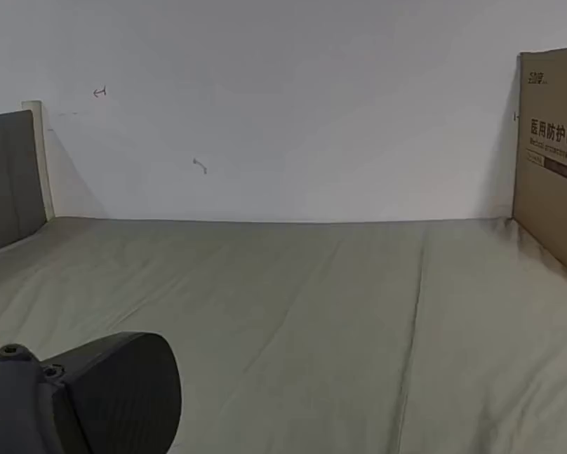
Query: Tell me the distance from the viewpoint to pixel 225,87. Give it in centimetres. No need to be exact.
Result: 107 cm
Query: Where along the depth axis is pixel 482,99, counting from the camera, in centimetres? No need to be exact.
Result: 96 cm
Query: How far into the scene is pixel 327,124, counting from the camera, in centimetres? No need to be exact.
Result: 105 cm
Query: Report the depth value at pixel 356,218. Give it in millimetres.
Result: 1129 mm
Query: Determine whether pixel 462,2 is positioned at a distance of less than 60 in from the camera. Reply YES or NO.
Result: YES
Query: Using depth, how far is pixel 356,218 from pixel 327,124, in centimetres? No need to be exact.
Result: 28 cm
